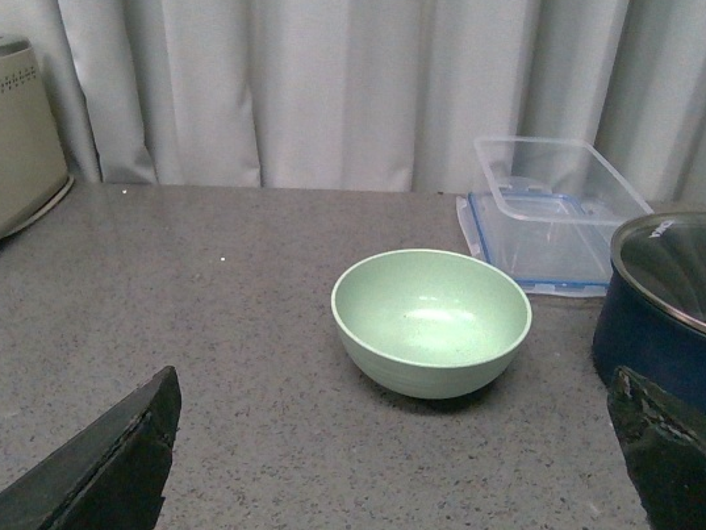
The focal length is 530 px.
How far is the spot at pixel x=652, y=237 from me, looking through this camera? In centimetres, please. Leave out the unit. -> 38.0
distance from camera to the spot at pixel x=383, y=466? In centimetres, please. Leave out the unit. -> 31.4
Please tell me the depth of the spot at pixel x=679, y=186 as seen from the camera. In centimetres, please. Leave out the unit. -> 67.7
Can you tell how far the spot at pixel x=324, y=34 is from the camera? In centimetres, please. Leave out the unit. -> 57.5
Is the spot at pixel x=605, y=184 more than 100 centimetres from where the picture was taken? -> No.
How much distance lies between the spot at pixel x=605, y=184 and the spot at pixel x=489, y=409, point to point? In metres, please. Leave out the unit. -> 0.329
